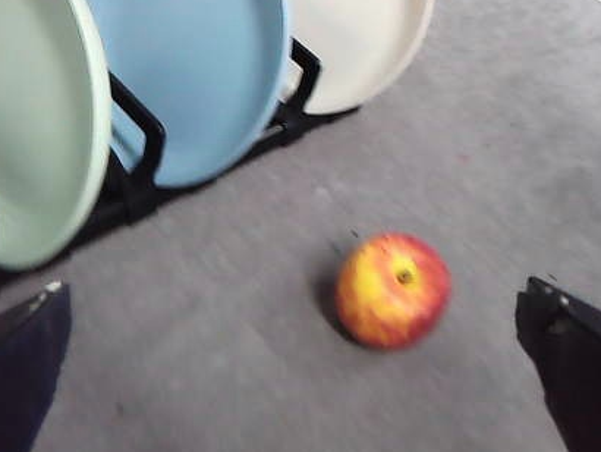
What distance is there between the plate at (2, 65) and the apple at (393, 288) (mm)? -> Approx. 283 millimeters
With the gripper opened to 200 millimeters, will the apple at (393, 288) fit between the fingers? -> Yes
